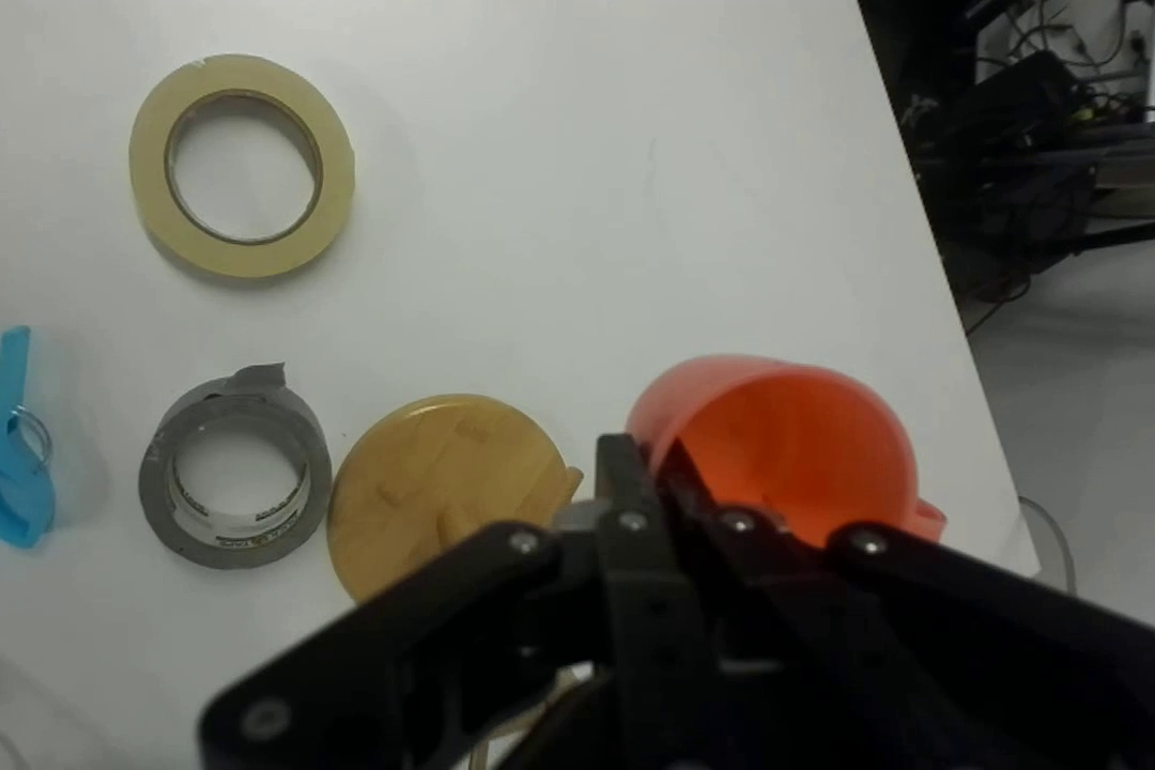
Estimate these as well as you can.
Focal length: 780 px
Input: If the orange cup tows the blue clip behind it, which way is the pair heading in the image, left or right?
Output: right
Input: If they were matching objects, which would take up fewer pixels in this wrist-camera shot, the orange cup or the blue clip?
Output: the blue clip
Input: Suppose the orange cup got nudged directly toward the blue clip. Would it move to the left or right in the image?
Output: left
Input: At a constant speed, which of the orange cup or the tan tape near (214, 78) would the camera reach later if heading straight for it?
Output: the tan tape
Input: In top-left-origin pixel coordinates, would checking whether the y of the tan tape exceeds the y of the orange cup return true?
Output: no
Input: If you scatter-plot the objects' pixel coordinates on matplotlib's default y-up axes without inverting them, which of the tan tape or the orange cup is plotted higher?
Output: the orange cup
